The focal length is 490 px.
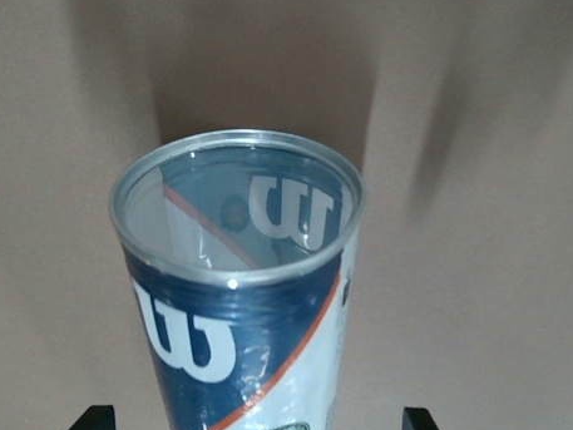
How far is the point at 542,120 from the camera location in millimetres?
172

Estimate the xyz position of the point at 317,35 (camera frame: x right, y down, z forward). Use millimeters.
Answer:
(10, -57, 159)

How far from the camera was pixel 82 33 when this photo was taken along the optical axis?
161 mm

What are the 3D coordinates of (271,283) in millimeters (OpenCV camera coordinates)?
(-4, 17, 119)

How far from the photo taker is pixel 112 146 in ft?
0.60

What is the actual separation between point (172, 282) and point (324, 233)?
0.07 metres

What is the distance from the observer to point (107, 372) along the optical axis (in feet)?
0.88

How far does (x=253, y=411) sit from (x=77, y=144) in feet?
0.38

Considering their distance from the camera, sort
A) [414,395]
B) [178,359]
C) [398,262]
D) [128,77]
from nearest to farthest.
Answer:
[178,359] → [128,77] → [398,262] → [414,395]

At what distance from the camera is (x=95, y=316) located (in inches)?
9.43

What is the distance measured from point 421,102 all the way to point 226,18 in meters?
0.07

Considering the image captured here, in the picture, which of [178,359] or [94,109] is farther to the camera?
[94,109]

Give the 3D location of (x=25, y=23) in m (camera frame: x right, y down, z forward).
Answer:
(-0.084, -0.061, 0.160)

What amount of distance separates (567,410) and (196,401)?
23.5 centimetres

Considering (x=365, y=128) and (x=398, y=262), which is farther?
(x=398, y=262)

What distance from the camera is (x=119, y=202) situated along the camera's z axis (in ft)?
0.45

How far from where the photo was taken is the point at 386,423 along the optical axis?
288 millimetres

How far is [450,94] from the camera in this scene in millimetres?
168

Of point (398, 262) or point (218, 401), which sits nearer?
point (218, 401)

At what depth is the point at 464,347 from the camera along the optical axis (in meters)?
0.24

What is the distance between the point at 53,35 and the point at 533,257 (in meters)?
0.20

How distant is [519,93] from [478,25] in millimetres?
29

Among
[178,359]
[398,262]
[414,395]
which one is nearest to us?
[178,359]
